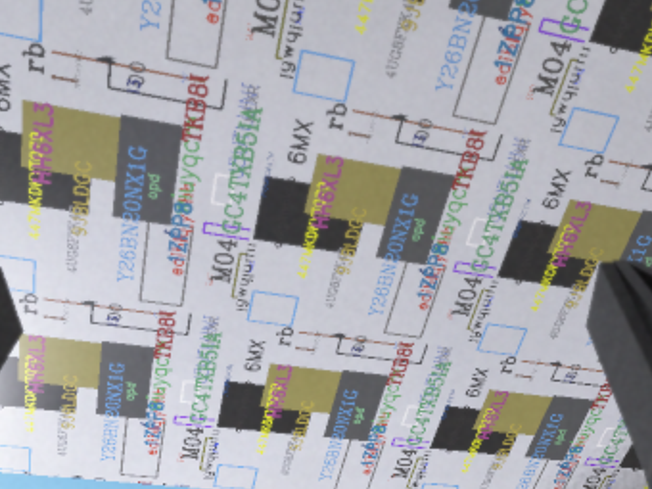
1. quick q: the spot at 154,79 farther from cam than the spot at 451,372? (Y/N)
N
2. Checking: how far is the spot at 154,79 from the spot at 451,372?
0.108 meters
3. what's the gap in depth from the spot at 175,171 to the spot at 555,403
0.043 meters
